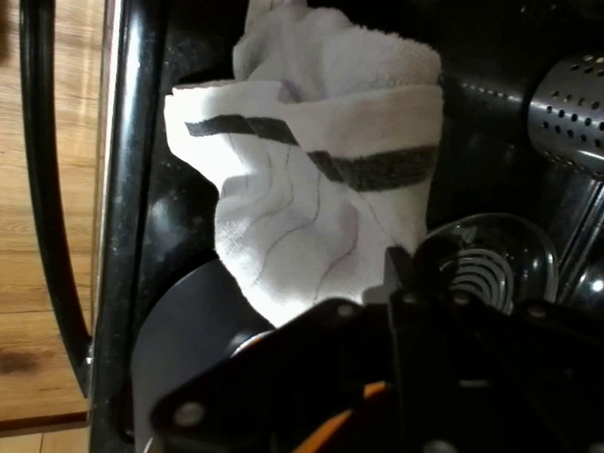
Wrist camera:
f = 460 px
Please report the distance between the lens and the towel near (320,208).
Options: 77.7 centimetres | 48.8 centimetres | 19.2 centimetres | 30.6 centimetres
19.2 centimetres
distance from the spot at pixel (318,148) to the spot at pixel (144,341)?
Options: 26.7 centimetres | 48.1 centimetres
26.7 centimetres
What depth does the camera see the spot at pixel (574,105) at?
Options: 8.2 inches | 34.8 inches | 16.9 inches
16.9 inches
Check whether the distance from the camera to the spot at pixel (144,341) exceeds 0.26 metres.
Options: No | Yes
Yes
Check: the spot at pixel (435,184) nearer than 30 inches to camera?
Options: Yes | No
Yes
